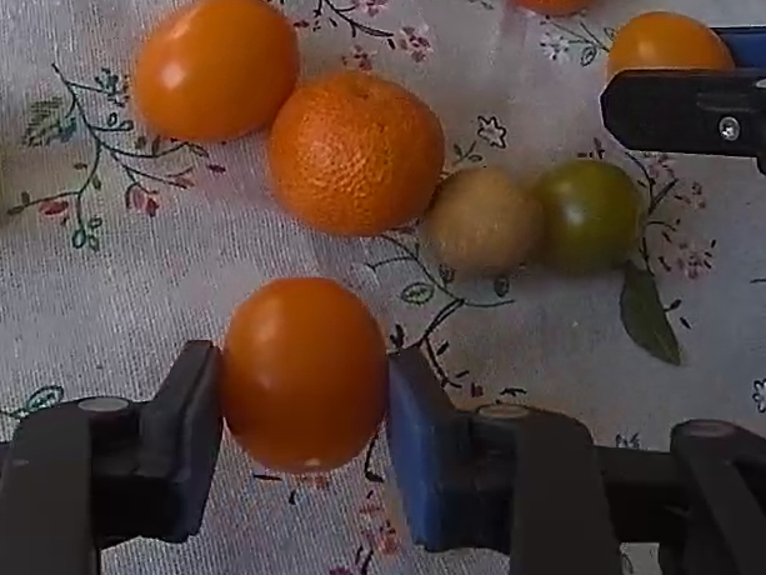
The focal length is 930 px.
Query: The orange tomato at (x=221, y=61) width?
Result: approx. 0.036 meters
